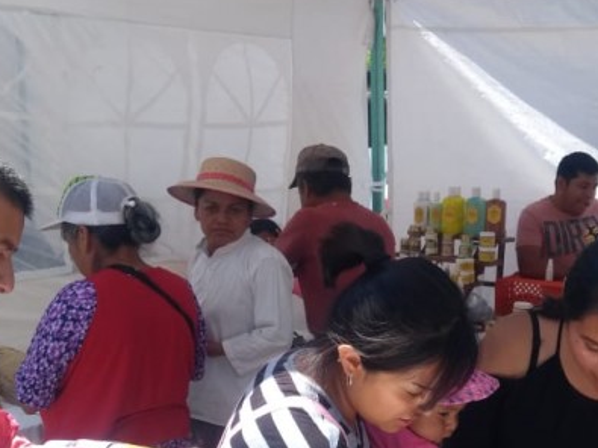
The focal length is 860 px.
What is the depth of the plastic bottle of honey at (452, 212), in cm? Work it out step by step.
Endpoints: (454, 186), (452, 238)
True span ≈ 28.6 cm
Apparent span = √((454 − 452)² + (238 − 186)²) = 52 px
Depth = focal length × true span / apparent span = 860 × 28.6 / 52 = 473.0 cm
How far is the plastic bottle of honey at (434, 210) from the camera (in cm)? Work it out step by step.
Endpoints: (434, 192), (433, 232)
True span ≈ 22.2 cm
Apparent span = √((434 − 433)² + (232 − 192)²) = 40 px
Depth = focal length × true span / apparent span = 860 × 22.2 / 40 = 477.3 cm
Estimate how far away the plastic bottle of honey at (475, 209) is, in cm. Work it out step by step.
Endpoints: (476, 187), (472, 238)
True span ≈ 28.1 cm
Apparent span = √((476 − 472)² + (238 − 187)²) = 51 px
Depth = focal length × true span / apparent span = 860 × 28.1 / 51 = 473.8 cm
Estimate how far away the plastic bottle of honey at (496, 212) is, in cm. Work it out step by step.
Endpoints: (498, 189), (496, 239)
True span ≈ 27.0 cm
Apparent span = √((498 − 496)² + (239 − 189)²) = 50 px
Depth = focal length × true span / apparent span = 860 × 27.0 / 50 = 464.4 cm
